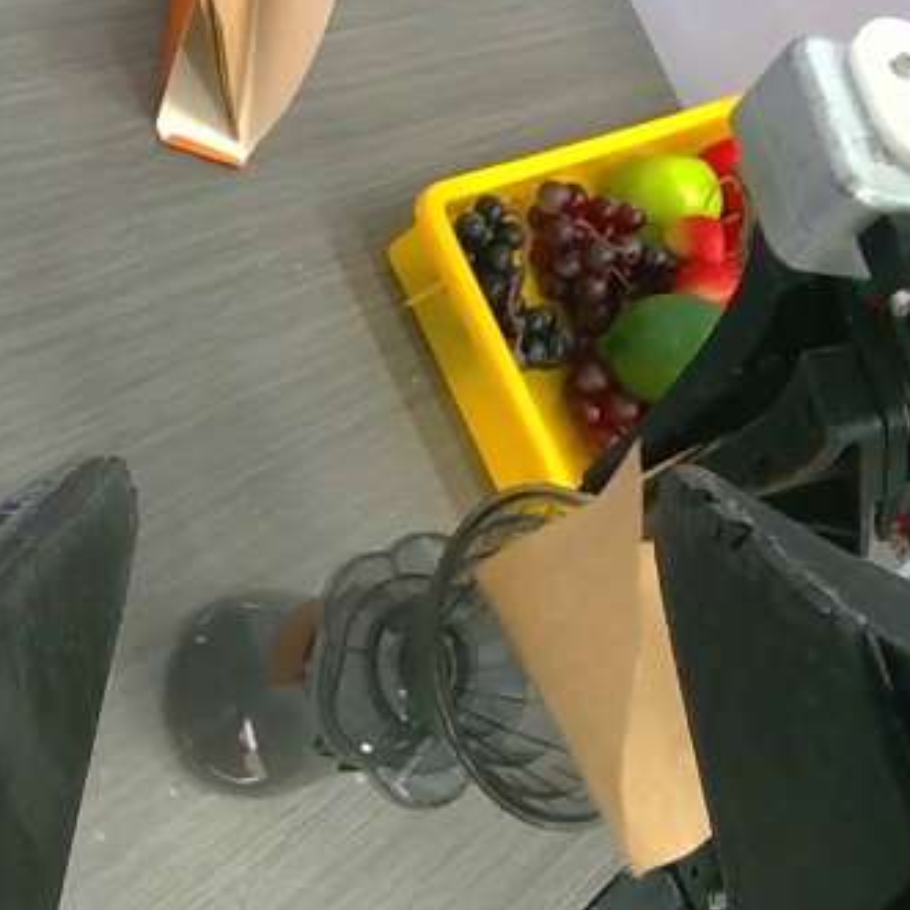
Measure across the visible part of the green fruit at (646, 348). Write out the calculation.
Real size ~ 6.3 cm
Endpoints: (620, 382), (689, 296)
Apparent size = sqrt((689 - 620)**2 + (382 - 296)**2) = 110 px
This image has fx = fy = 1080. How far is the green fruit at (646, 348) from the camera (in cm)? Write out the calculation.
Distance from the camera = focal length * real size / apparent size = 1080 * 6.3 / 110 = 61.9 cm
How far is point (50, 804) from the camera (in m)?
0.113
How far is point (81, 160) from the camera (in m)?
0.526
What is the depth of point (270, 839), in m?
0.477
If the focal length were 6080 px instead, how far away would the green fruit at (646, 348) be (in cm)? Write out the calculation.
Distance from the camera = focal length * real size / apparent size = 6080 * 6.3 / 110 = 348.2 cm
